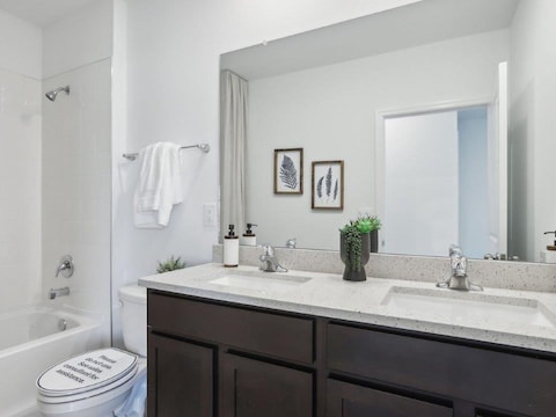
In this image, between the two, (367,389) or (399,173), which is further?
(399,173)

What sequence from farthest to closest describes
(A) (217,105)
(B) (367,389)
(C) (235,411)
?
(A) (217,105) → (C) (235,411) → (B) (367,389)

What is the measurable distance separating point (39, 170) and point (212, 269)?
1807 millimetres

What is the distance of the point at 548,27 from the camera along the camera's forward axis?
124cm

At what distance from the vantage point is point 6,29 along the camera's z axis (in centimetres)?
221

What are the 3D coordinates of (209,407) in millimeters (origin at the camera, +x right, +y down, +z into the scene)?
(-234, 666, 1135)

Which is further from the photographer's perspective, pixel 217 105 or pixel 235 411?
pixel 217 105

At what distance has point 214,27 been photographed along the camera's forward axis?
1.83m

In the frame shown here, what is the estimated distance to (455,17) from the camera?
1.36m

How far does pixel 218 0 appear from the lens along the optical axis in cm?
181

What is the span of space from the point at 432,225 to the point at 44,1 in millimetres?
2632

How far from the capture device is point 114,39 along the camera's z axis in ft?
6.81

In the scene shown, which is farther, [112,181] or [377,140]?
[112,181]

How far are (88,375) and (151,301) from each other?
56 centimetres

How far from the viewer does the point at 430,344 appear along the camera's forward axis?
868 millimetres

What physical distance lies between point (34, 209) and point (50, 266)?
1.47 feet

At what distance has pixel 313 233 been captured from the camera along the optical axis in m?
1.56

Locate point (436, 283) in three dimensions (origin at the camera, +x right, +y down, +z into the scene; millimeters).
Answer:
(571, 272, 1308)

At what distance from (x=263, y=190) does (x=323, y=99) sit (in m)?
0.50

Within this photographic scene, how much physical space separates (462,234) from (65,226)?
2369mm

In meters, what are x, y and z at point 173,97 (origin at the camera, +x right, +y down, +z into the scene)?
(-0.62, -0.65, 1.97)

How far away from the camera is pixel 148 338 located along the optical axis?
1.28 metres

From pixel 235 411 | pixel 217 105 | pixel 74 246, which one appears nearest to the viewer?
pixel 235 411
